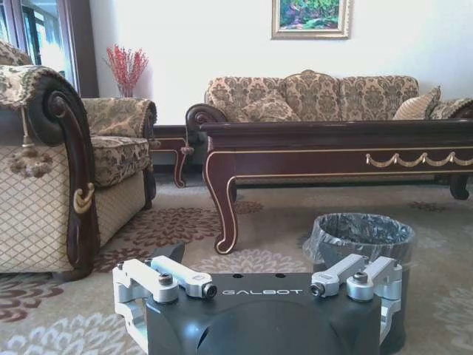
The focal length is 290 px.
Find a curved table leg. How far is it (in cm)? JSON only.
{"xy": [219, 177], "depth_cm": 109.7}
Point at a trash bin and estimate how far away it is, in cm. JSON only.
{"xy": [358, 228], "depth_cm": 76.5}
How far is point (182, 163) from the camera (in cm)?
232.8
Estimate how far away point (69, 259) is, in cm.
91.2
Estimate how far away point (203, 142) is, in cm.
260.4
